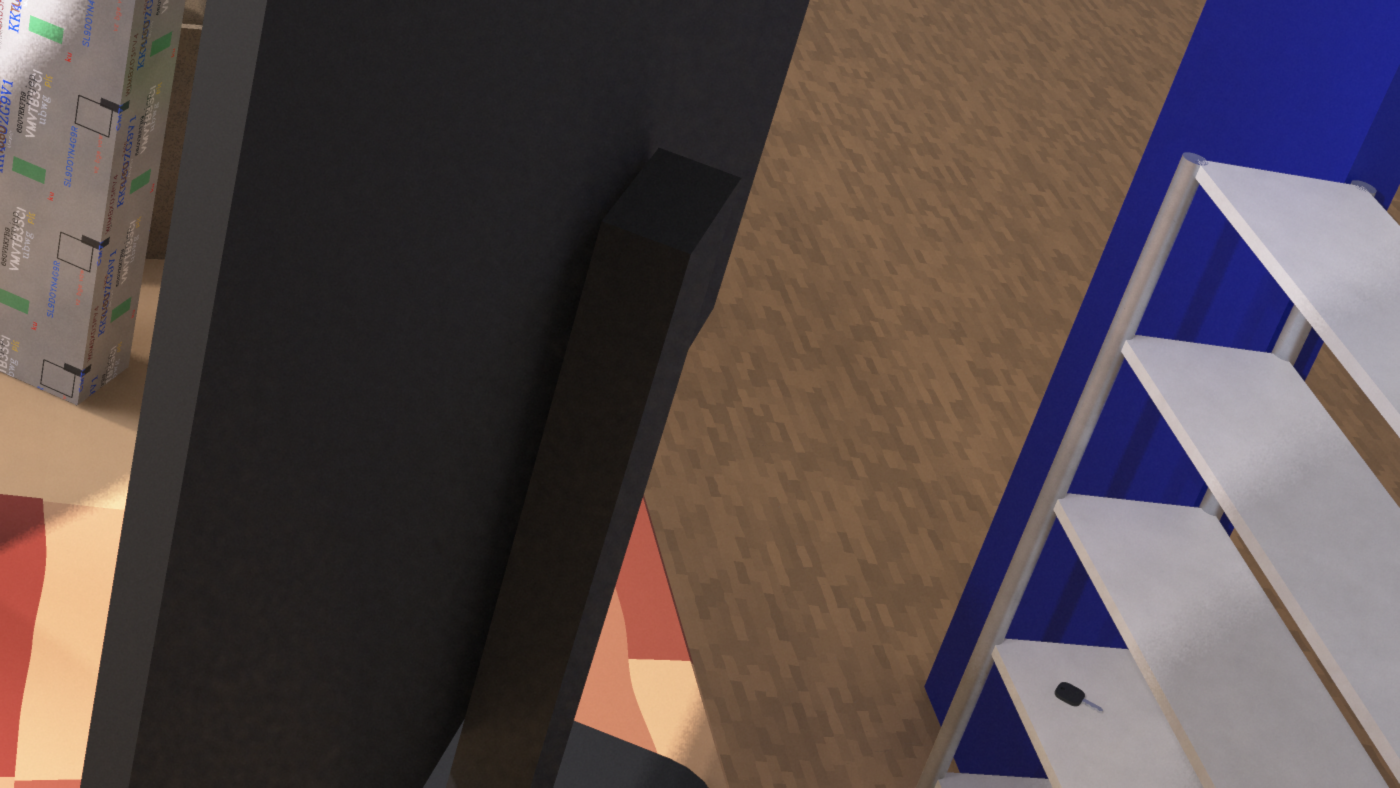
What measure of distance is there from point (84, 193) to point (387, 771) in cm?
38.8

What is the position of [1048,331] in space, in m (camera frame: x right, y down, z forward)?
(0.534, -0.096, 3.376)

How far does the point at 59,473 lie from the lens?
34.83 inches

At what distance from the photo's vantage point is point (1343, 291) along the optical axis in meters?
1.630

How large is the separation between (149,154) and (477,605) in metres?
0.357

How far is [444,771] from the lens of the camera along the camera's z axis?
0.784 metres

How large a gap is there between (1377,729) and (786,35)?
841 millimetres

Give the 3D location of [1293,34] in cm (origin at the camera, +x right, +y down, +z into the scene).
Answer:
(52.2, -31.6, 193.7)

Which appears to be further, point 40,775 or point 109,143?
point 109,143

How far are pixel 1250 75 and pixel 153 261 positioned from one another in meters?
1.242

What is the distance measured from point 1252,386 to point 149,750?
5.210 ft

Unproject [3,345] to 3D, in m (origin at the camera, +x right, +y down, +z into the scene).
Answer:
(-0.292, -0.020, 0.924)

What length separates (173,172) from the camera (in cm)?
101.8

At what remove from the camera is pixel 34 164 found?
0.879 meters

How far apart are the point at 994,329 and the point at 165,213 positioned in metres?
2.407

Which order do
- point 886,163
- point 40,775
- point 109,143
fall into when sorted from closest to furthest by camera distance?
point 40,775, point 109,143, point 886,163

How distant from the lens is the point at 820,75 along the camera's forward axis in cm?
400.1

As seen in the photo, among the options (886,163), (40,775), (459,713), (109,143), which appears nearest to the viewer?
(459,713)

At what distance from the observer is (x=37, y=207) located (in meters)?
0.888

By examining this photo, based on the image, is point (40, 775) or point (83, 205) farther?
point (83, 205)

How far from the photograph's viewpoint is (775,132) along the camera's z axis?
3.734 meters

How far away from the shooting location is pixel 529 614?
638 mm

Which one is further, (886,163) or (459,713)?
(886,163)
